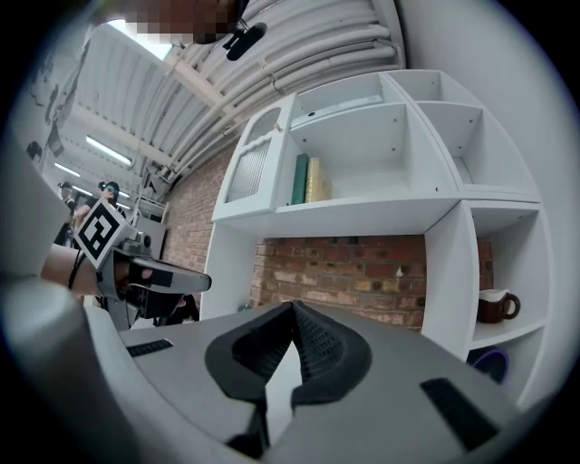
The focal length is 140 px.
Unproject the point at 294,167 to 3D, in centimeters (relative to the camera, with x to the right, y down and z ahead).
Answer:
(0.8, -23.9, 46.6)

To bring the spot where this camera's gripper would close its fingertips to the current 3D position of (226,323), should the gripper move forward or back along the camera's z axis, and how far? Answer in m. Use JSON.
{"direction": "back", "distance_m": 0.041}

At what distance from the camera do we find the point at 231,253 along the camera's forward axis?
56.4cm

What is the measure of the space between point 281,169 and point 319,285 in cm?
47.4

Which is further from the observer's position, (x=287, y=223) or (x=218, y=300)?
(x=218, y=300)

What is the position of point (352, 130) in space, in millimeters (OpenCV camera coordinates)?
(205, -357, 386)

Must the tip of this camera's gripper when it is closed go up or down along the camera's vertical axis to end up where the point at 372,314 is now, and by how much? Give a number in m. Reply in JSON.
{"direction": "down", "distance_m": 0.255}

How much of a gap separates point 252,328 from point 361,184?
0.589m

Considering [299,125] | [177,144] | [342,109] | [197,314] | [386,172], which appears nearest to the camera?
[342,109]

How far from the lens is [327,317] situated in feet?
0.260

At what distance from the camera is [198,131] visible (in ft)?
5.052

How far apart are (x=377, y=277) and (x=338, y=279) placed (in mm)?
153

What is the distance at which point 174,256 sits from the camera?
1.497 metres

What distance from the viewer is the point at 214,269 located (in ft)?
1.600

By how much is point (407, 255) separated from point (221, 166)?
72.58 inches

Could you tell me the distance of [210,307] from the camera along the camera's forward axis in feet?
1.493

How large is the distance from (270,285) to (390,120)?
2.778 ft

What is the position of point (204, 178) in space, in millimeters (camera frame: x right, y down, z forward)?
(-1226, -768, 1637)

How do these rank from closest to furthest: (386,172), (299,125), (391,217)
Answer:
(391,217), (299,125), (386,172)

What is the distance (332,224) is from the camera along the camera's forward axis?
38.9cm

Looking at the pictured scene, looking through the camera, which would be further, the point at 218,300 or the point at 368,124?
the point at 218,300

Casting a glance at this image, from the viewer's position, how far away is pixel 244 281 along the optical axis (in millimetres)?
614

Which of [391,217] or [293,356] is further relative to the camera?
[293,356]

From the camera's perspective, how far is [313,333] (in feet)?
0.255

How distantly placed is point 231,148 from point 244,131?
111.2 cm

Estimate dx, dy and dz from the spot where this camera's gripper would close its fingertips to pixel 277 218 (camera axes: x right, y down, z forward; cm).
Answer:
(-3.7, -9.5, 29.0)

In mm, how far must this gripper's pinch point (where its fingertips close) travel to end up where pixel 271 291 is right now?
619
